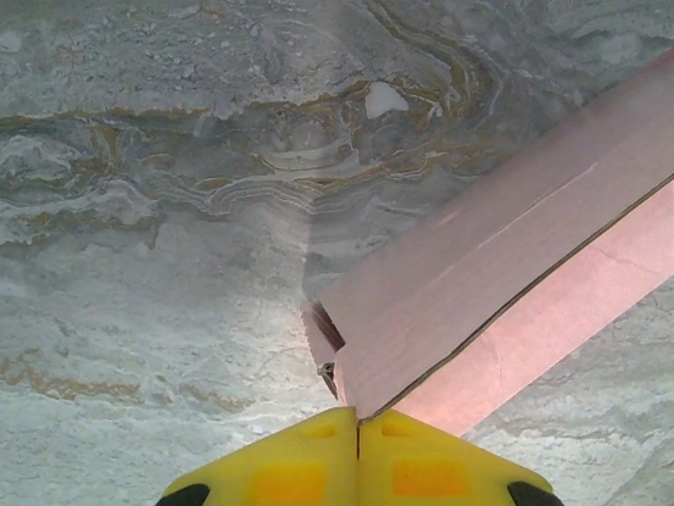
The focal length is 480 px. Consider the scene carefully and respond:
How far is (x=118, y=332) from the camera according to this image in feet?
0.749

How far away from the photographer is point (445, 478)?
0.227 feet

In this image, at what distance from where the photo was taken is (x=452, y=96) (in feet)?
0.799

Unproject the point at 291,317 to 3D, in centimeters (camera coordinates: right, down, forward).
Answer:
(-2.2, 3.2, 23.5)

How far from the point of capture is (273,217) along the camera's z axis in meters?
0.235

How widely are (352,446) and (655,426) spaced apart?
0.252 m

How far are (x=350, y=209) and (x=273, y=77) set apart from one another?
75 mm

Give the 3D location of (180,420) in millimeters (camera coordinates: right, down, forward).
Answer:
(-75, 80, 230)

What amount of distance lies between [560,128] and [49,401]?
0.285 metres

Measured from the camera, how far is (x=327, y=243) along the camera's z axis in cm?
23.7

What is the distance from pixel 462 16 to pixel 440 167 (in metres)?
0.080

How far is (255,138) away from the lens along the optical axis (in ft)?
0.771

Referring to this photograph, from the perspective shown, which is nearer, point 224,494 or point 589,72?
point 224,494

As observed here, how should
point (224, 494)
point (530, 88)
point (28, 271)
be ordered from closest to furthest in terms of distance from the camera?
point (224, 494)
point (28, 271)
point (530, 88)

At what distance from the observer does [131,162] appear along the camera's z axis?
230mm

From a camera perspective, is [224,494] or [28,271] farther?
[28,271]

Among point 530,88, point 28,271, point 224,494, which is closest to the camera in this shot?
point 224,494

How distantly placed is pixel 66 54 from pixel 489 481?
255 millimetres

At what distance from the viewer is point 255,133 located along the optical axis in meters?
0.235

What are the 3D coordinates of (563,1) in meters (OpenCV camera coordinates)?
(0.121, -0.134, 0.249)

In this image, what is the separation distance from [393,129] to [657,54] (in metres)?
0.153

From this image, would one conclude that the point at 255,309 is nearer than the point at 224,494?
No

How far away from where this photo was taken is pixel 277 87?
236mm
